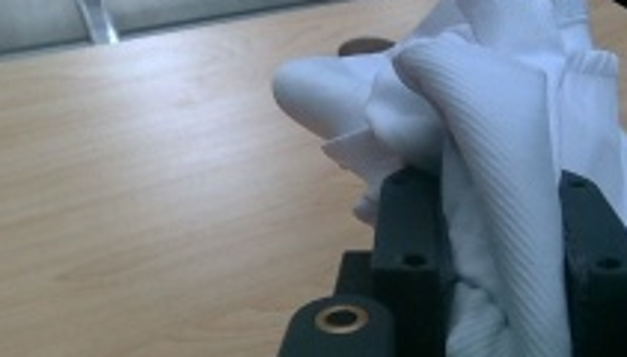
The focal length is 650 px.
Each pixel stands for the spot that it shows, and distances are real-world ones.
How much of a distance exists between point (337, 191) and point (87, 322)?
135mm

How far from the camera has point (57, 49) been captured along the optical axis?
5.682ft

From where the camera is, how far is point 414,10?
526 mm

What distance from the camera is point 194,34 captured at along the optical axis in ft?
1.62

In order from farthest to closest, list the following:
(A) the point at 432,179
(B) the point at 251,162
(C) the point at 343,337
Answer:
(B) the point at 251,162 → (A) the point at 432,179 → (C) the point at 343,337

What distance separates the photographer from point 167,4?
1939 millimetres

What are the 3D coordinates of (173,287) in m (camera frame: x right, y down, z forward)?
(-0.061, 0.049, 0.307)

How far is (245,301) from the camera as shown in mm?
298

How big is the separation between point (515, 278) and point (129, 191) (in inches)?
11.99

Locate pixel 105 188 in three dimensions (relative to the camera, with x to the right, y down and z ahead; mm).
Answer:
(-106, 5, 360)

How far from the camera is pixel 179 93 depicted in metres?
0.43

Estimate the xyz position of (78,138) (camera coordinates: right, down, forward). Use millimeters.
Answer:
(-131, -23, 396)

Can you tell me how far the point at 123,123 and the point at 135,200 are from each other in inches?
2.82

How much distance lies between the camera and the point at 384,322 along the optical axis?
70 millimetres

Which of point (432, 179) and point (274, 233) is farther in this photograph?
point (274, 233)

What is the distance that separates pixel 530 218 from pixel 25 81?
42.3 centimetres

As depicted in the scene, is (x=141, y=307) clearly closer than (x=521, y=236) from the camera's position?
No

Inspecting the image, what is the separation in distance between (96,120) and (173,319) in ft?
0.54

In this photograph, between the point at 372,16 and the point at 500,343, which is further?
the point at 372,16

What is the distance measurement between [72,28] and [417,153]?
1.87 meters

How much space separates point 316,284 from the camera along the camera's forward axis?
0.996ft

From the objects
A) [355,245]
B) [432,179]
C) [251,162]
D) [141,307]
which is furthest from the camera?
[251,162]

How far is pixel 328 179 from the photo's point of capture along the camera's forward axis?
36.1 centimetres
